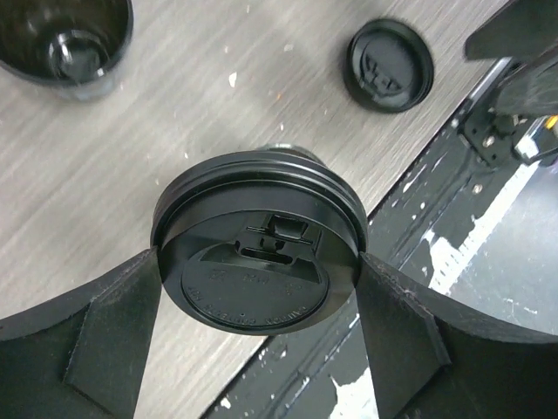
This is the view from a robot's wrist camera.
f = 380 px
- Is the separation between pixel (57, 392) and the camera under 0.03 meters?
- No.
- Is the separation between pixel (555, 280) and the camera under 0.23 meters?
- No.
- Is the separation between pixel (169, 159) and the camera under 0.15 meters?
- No.
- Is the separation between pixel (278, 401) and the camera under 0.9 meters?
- Yes.
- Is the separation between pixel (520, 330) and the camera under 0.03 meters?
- No.
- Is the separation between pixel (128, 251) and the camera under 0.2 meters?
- No.
